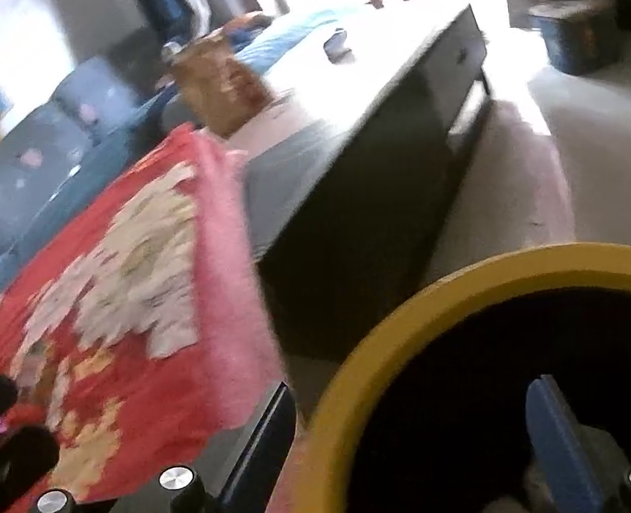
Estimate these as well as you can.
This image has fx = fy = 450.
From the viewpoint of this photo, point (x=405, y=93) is 89.2 cm away.
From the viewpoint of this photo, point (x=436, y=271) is 101.4 cm away.
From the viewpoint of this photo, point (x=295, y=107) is 99.5 cm away.
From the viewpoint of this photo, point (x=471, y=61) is 124.1 cm away.
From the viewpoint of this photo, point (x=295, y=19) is 200.4 cm away.
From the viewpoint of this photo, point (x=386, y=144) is 84.6 cm away.
